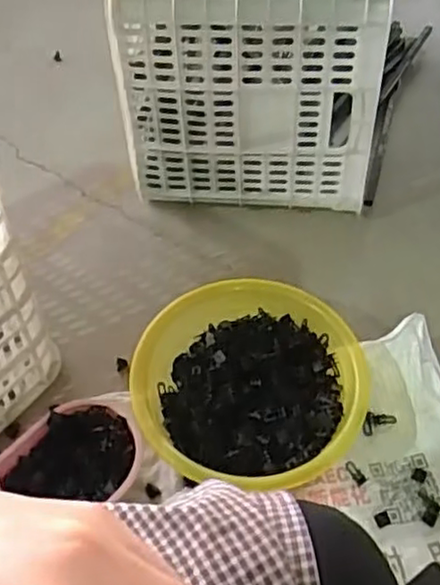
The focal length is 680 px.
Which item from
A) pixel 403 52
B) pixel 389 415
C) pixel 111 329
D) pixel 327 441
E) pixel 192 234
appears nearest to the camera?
pixel 327 441

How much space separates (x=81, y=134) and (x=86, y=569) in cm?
157.1

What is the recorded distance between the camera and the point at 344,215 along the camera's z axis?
1179 mm

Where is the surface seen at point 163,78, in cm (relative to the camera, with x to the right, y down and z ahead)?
(-8.4, -32.2, 99.5)

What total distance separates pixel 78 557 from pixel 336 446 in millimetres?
692

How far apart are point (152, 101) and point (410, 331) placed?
1.692ft

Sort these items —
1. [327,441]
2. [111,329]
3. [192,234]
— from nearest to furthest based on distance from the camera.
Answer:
1. [327,441]
2. [111,329]
3. [192,234]

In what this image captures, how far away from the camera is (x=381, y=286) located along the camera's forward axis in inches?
43.76

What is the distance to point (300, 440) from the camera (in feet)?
2.813

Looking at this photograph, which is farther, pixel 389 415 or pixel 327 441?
pixel 389 415

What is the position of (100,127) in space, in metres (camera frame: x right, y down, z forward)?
(-0.292, -0.404, 1.623)

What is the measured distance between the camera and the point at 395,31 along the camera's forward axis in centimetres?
151.0

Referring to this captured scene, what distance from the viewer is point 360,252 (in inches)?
44.89

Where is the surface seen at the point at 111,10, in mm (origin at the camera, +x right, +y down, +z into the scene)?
(-152, -394, 919)

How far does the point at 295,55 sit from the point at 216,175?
0.859ft

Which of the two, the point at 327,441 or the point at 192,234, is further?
the point at 192,234

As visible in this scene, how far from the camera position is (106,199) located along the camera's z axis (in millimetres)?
1236

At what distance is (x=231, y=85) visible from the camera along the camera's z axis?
0.996 m

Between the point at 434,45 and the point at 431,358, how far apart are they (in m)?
0.944

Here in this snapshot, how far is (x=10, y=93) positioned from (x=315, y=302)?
3.338 feet

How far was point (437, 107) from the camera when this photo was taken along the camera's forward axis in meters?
1.403

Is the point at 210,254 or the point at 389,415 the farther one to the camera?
the point at 210,254

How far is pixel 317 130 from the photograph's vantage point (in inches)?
41.13
